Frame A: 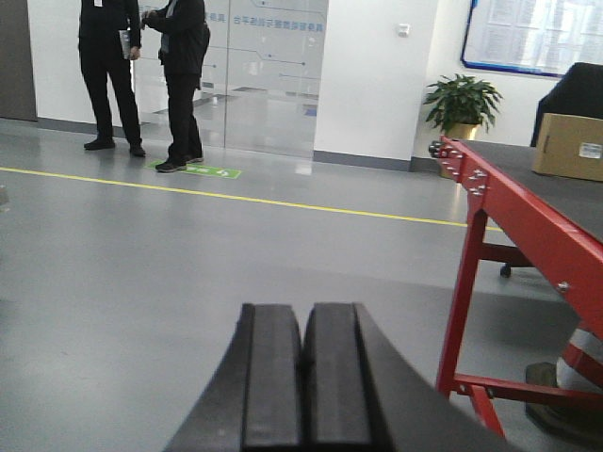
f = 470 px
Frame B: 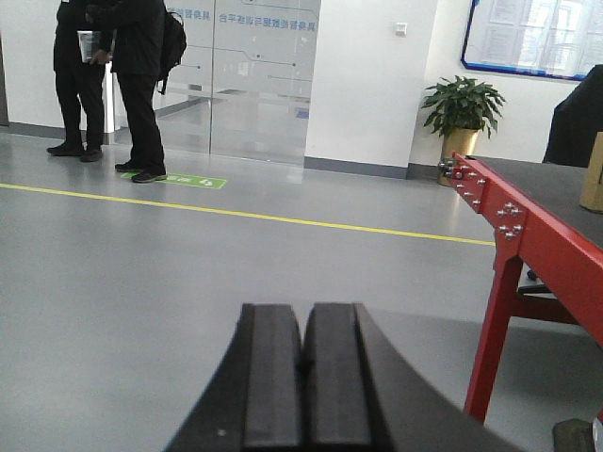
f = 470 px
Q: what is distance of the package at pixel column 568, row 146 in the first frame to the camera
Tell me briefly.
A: 119 cm, roughly.
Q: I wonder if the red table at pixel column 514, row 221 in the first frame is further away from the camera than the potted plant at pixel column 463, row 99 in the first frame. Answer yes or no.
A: No.
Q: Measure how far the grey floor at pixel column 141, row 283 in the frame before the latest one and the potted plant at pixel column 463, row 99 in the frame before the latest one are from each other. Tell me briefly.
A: Straight line: 312 cm.
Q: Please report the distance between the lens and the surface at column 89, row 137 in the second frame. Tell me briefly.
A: 367 cm from the camera.
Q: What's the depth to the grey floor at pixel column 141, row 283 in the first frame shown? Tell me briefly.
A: 198 cm from the camera.
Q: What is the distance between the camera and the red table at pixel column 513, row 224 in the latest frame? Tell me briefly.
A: It's about 96 cm away.
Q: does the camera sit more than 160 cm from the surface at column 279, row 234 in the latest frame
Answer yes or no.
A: Yes.
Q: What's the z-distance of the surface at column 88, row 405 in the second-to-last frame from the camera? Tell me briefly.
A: Around 132 cm.
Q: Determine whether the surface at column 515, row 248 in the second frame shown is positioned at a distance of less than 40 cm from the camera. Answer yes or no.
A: No.
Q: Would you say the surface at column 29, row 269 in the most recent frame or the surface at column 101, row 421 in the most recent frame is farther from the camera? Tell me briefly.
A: The surface at column 29, row 269 in the most recent frame is farther.
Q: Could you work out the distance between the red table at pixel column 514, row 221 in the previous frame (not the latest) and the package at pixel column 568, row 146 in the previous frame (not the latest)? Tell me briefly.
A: That's roughly 36 cm.
